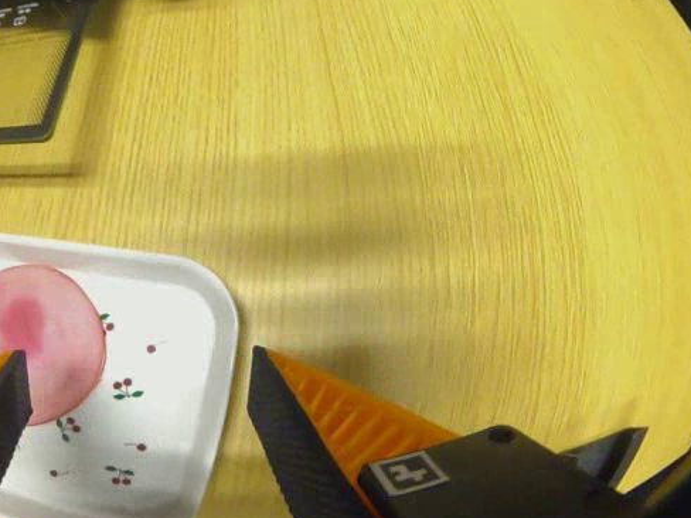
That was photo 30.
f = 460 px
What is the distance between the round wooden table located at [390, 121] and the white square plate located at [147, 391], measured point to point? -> The actual distance between the round wooden table located at [390, 121] and the white square plate located at [147, 391] is close to 18.2 cm.
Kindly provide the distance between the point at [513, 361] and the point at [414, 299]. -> Going straight from the point at [513, 361] to the point at [414, 299] covers 6.4 cm.
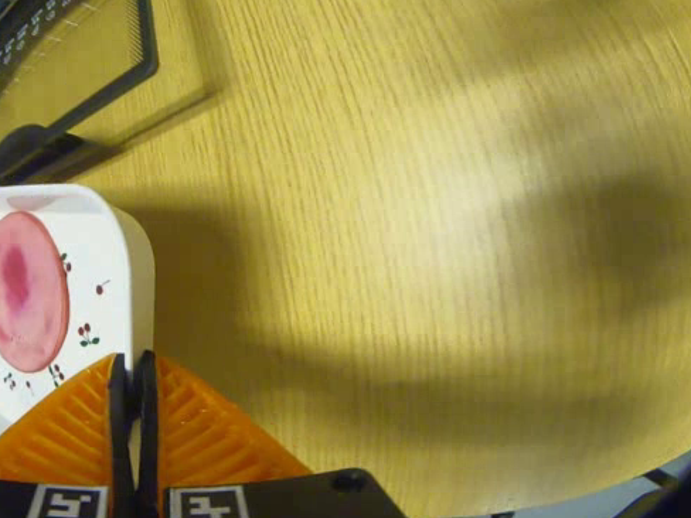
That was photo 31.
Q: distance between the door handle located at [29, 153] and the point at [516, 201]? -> Straight-line distance, the door handle located at [29, 153] to the point at [516, 201]: 24.2 cm.
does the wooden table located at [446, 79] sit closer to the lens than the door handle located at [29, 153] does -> yes
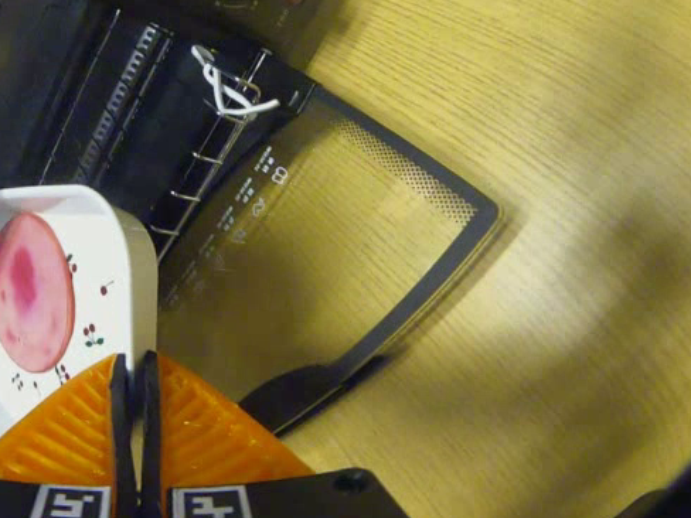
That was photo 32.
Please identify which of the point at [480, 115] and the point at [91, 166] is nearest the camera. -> In this photo, of the point at [480, 115] and the point at [91, 166], the one closer to the camera is the point at [480, 115].
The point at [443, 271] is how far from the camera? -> The distance from the camera to the point at [443, 271] is 16.2 cm.
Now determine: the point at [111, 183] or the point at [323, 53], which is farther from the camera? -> Given the point at [111, 183] and the point at [323, 53], the farther one from the lens is the point at [111, 183].
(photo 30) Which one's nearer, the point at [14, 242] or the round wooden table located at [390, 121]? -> Comparing how far the point at [14, 242] and the round wooden table located at [390, 121] are from the camera, the nearer is the point at [14, 242].
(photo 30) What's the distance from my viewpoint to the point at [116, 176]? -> The camera is separated from the point at [116, 176] by 19.9 cm.
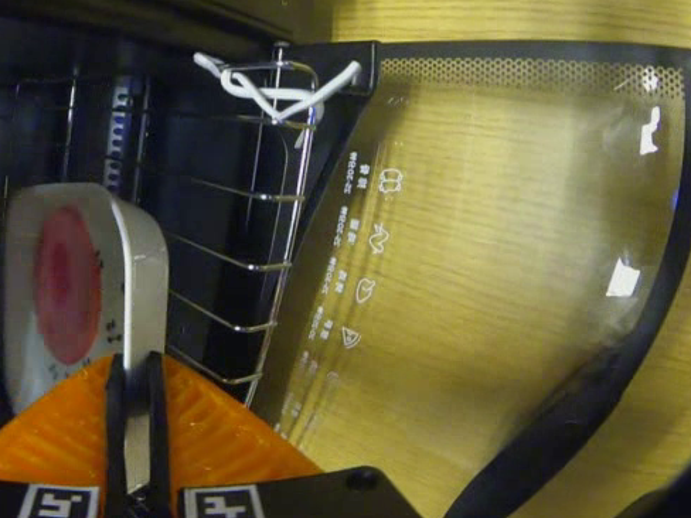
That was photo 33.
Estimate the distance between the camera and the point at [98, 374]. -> The picture puts the point at [98, 374] at a depth of 12.3 cm.
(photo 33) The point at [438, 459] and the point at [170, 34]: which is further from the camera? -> Comparing the point at [170, 34] and the point at [438, 459], the more distant object is the point at [438, 459].
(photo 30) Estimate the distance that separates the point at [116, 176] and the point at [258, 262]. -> Between the point at [116, 176] and the point at [258, 262], the distance is 8.5 cm.
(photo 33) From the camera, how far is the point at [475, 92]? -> The z-distance from the camera to the point at [475, 92] is 16.2 cm.
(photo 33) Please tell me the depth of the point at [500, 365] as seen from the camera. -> The point at [500, 365] lies at roughly 17.4 cm from the camera.
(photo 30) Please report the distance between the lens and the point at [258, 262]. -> As far as I can tell, the point at [258, 262] is 20.1 cm from the camera.
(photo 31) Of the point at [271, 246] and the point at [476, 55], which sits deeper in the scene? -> Measured from the camera, the farther of the point at [271, 246] and the point at [476, 55] is the point at [271, 246].
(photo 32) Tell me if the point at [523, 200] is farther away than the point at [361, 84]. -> no
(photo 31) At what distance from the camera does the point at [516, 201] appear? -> The point at [516, 201] appears at a camera distance of 15.9 cm.
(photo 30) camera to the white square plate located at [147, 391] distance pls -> Along the camera's viewing axis, the white square plate located at [147, 391] is 18.1 cm out.
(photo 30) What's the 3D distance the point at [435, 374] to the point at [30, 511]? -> The point at [30, 511] lies at a distance from the point at [435, 374] of about 19.7 cm.
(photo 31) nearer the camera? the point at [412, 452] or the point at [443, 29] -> The point at [412, 452] and the point at [443, 29] differ in depth, and the closer of them is the point at [443, 29].
